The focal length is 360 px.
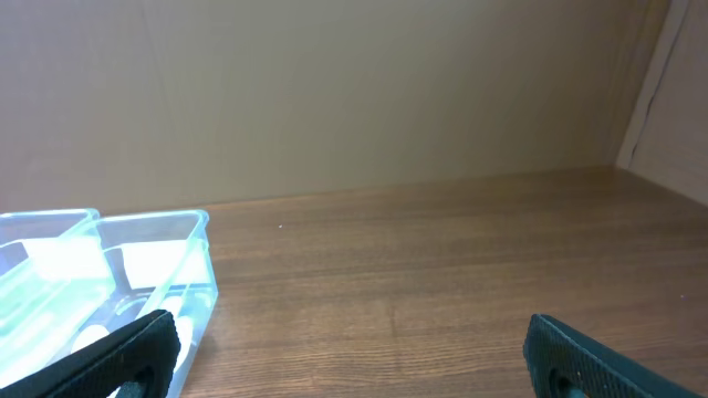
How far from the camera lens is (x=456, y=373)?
293 mm

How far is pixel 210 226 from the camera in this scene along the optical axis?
21.66 inches

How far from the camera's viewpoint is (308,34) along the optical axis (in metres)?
0.518

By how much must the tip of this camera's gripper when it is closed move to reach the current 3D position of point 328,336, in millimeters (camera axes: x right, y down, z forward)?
(-21, 96, 243)

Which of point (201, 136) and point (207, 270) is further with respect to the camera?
point (201, 136)

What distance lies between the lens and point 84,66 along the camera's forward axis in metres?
0.510

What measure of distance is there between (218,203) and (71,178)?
0.235 metres

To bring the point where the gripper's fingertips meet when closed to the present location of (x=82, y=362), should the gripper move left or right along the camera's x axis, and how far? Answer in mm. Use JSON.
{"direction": "left", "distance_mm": 49}

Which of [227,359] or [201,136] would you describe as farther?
[201,136]

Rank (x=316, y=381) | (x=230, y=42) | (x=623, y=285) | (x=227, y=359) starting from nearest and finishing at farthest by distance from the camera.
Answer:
(x=316, y=381) → (x=227, y=359) → (x=623, y=285) → (x=230, y=42)

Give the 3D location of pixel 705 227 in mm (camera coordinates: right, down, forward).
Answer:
(456, 38, 458)

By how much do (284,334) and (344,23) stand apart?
423 millimetres

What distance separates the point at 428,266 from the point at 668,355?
0.220 m

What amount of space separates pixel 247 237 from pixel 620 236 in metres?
0.495

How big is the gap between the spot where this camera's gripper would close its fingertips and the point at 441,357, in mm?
249

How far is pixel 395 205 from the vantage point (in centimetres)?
57.5

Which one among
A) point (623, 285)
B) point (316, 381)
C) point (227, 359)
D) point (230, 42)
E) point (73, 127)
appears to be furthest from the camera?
point (73, 127)

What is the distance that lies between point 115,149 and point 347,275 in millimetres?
433

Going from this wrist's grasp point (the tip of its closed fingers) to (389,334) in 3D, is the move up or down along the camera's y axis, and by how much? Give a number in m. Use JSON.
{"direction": "down", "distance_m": 0.093}

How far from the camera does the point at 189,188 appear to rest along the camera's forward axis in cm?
60.6

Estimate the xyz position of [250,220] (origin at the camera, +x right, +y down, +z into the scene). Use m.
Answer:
(-0.156, 0.036, 0.560)

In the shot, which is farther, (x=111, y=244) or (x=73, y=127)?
(x=73, y=127)

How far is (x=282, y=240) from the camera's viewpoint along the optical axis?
1.635 feet

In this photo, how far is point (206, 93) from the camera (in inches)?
21.32

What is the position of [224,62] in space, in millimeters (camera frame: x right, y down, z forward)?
(-186, -199, 524)

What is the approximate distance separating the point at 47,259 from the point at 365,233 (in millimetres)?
345

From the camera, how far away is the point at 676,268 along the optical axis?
0.391 metres
